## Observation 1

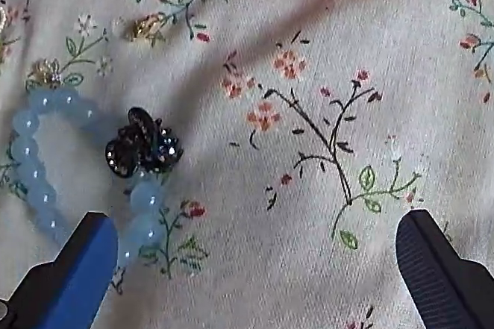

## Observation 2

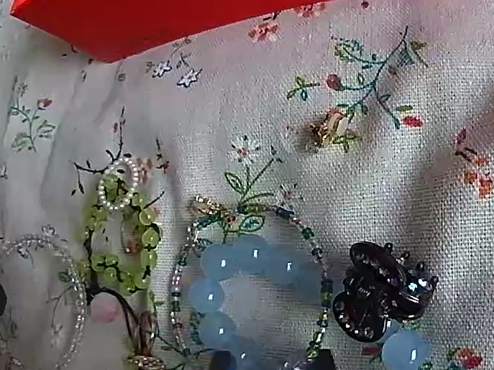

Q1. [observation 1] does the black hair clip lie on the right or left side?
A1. left

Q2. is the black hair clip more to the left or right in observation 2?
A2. right

